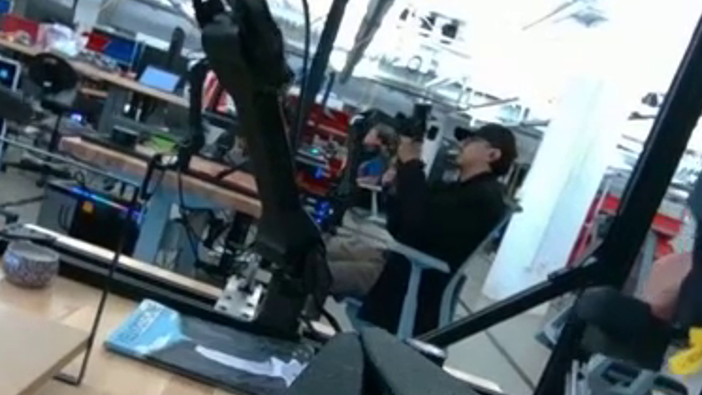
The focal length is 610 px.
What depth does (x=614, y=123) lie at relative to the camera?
4194mm

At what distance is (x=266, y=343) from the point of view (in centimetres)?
74.7

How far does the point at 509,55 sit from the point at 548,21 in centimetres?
33.9

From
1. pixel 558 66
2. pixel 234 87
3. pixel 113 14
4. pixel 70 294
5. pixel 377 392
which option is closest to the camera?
pixel 377 392

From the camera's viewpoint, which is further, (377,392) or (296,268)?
(296,268)

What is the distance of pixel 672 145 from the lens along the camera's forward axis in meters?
0.751

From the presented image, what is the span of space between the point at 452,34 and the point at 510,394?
4.157 m

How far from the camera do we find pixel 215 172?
2.335 meters

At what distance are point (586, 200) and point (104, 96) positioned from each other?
10.185 feet

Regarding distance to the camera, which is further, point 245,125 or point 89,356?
point 245,125

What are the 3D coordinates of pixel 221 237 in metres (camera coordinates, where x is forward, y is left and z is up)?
(2.564, 0.558, -0.174)

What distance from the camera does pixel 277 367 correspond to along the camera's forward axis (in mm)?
680

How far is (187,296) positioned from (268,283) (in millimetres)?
113

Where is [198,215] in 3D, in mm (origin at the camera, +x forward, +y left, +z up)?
(2441, 623, -74)

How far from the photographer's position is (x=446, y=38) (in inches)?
185.50

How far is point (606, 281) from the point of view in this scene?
78.9 centimetres

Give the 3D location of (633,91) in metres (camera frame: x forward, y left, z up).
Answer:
(4.188, -1.814, 0.677)

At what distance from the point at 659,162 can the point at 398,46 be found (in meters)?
4.115

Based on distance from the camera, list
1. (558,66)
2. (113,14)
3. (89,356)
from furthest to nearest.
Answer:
1. (558,66)
2. (113,14)
3. (89,356)

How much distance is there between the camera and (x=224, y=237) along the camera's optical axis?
2.563 meters

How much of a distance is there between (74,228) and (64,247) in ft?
5.705

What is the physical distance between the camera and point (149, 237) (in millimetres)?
2281

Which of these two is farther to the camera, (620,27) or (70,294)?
(620,27)
